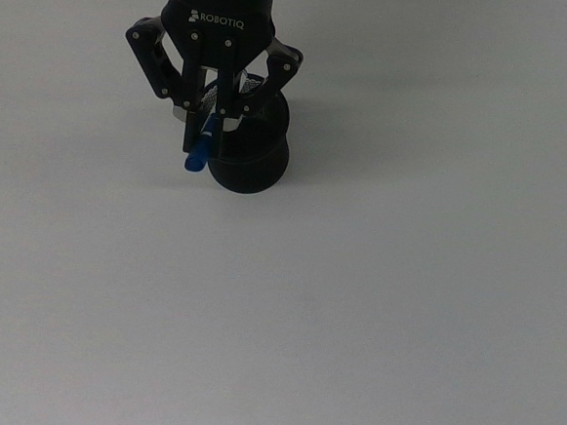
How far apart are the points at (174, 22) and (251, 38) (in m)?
0.058
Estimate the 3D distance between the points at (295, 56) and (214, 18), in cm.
6.6
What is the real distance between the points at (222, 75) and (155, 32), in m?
0.061
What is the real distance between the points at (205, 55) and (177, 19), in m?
0.033
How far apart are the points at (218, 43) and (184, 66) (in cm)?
3.1
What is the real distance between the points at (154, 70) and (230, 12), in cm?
8.9
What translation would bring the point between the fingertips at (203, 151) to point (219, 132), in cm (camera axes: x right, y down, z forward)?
1.5, -1.6, -2.1
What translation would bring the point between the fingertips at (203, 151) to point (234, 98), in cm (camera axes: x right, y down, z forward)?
2.8, -4.2, -2.4
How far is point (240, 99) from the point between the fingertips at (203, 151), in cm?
5.8
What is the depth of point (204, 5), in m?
0.600
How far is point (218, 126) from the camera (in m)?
0.663
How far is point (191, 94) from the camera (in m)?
0.654
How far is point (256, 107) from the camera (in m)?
0.652
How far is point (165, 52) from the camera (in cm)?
66.6
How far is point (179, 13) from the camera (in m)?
0.632
